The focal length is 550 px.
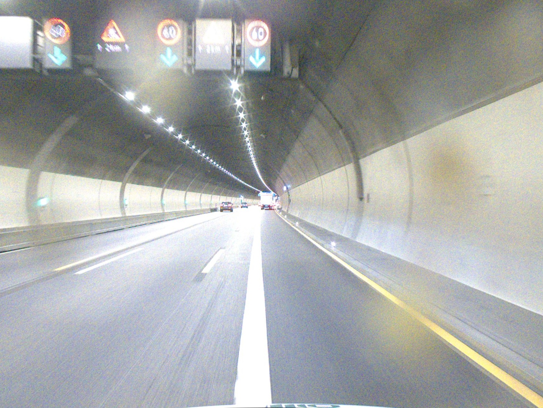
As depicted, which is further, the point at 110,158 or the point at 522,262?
the point at 110,158

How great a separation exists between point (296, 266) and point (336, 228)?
1315 cm

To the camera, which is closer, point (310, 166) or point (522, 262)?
point (522, 262)

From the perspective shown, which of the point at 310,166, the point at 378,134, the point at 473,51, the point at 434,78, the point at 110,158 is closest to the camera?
the point at 473,51

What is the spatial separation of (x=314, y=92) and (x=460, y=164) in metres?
11.0

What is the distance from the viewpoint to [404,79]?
41.2 feet

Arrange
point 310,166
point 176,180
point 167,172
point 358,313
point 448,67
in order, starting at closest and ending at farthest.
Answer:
1. point 358,313
2. point 448,67
3. point 310,166
4. point 167,172
5. point 176,180

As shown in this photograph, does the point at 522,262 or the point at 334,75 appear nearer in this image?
the point at 522,262

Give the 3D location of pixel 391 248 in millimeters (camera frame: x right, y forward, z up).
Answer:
(3389, 15569, -1210)

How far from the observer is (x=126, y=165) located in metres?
48.3

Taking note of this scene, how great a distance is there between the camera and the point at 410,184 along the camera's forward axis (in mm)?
14585

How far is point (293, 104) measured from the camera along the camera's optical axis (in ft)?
86.7

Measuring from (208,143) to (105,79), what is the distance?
46.9 m

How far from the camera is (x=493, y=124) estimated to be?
30.2 feet

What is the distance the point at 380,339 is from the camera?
6278mm

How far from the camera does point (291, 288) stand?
978 centimetres

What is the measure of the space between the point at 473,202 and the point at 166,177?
199 feet

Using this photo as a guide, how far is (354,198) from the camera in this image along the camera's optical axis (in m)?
23.1

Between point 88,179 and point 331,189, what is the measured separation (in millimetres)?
19571

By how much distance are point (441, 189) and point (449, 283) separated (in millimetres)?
2973

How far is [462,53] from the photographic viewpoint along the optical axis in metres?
9.40

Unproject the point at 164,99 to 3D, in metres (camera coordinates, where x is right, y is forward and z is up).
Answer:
(-7.06, 36.19, 6.59)

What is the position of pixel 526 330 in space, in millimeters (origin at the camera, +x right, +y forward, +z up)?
(2923, 6311, -1382)
